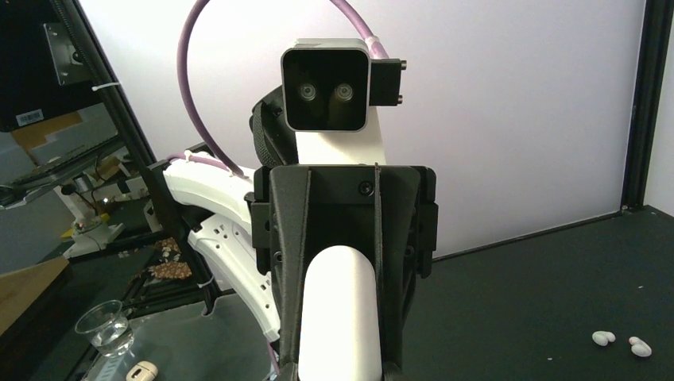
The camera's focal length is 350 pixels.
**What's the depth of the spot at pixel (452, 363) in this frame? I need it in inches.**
21.0 inches

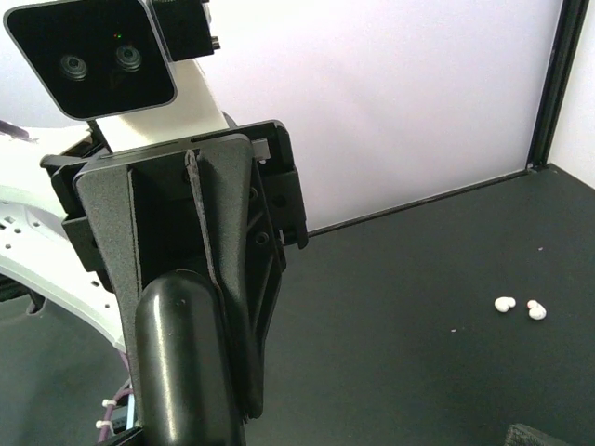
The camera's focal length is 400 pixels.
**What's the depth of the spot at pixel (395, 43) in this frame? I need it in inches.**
25.0 inches

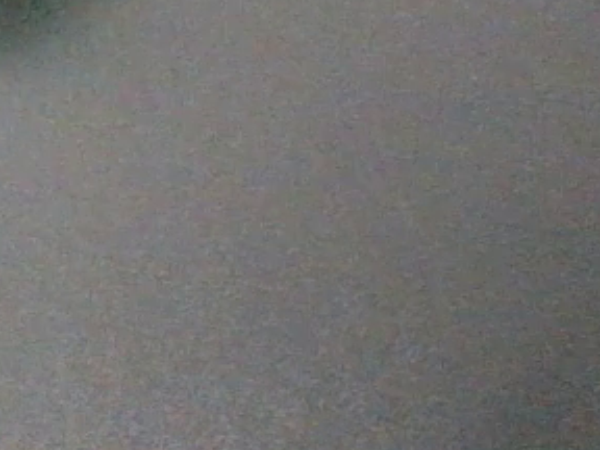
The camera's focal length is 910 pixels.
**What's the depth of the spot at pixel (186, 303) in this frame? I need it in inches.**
5.2 inches

